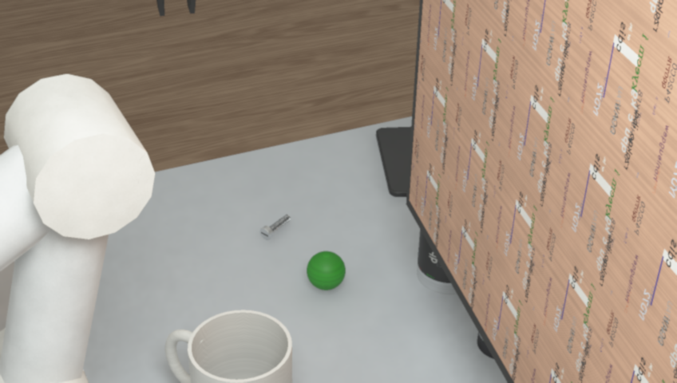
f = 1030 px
What's the depth to the bolt @ (273, 227)?

about 111.9 cm

What's the depth to the mug @ (234, 349)?

about 90.2 cm

What's the depth to the ball @ (326, 270)?

about 102.6 cm

